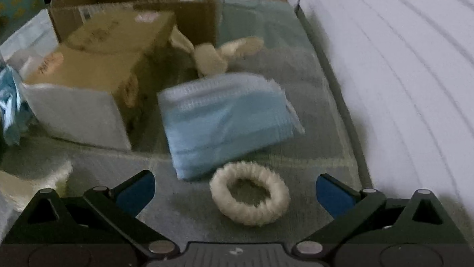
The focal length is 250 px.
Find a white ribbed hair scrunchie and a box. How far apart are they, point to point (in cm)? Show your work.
White ribbed hair scrunchie: at (271, 208), depth ≈ 13.6 cm
Box: at (92, 92), depth ≈ 13.6 cm
Gap across the image ≈ 12.8 cm
Depth gap = 13.6 − 13.6 = 0.0 cm
Distance = √(gap across the image² + depth gap²) = √(12.8² + 0.0²) = 12.8 cm
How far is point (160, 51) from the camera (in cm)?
20.5
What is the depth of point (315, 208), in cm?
15.1
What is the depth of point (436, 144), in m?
0.112
